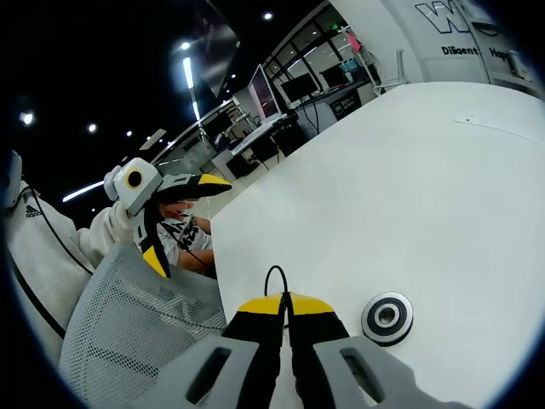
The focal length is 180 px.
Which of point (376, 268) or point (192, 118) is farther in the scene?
point (192, 118)

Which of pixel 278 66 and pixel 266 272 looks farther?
pixel 278 66

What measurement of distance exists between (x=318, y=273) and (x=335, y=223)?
0.07 meters

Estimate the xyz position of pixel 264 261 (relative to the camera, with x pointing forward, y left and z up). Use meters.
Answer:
(0.255, 0.023, -0.076)

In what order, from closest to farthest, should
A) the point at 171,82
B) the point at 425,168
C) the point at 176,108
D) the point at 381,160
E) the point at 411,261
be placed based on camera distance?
the point at 411,261 → the point at 425,168 → the point at 381,160 → the point at 171,82 → the point at 176,108

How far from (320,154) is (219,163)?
3.75 m

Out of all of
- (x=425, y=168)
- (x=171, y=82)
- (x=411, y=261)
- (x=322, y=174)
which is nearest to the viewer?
(x=411, y=261)

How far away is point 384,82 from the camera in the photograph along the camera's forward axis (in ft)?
5.12

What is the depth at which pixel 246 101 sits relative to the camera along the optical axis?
4.83m

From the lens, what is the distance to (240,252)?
30.6 centimetres

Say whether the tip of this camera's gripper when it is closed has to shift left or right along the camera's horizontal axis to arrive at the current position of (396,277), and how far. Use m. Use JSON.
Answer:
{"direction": "right", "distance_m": 0.102}

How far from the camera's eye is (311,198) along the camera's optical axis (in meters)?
0.32

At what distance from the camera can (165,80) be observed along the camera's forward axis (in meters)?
2.25

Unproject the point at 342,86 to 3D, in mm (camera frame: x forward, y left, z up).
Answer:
(1787, -784, 1545)

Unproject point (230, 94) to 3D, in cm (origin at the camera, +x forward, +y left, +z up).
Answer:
(478.8, 161.2, 370.2)

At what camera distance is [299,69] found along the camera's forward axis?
3412 mm

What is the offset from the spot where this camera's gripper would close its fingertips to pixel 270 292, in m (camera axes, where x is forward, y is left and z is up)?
(0.078, 0.016, -0.040)

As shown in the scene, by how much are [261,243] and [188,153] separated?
567.7 cm

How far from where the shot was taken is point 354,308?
0.439 feet

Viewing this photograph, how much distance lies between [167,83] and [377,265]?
4090mm

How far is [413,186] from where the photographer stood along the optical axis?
19.4 centimetres

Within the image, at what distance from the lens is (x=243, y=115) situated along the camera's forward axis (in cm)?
378.7

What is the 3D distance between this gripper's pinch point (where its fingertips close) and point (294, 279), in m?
0.08

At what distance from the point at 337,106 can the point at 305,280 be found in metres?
2.15

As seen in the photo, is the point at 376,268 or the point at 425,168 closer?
the point at 376,268

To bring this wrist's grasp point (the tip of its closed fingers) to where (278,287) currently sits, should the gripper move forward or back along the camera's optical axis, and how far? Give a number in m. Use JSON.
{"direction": "forward", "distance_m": 0.077}

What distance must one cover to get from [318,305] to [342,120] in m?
0.67
